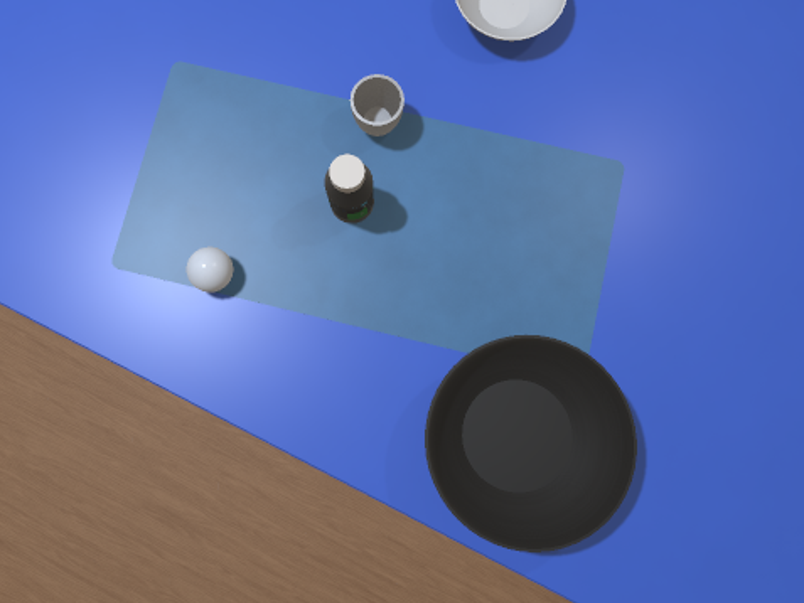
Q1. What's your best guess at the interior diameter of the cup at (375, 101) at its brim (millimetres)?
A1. around 44 millimetres

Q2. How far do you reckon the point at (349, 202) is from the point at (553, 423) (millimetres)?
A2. around 279 millimetres

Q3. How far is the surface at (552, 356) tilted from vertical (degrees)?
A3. around 31 deg

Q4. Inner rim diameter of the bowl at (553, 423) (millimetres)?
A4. around 175 millimetres

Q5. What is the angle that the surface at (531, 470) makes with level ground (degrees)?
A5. around 0 deg

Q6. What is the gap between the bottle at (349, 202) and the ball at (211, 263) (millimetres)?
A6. around 108 millimetres

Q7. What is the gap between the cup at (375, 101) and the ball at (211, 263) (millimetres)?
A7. around 176 millimetres

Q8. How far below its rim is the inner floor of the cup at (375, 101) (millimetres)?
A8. around 49 millimetres

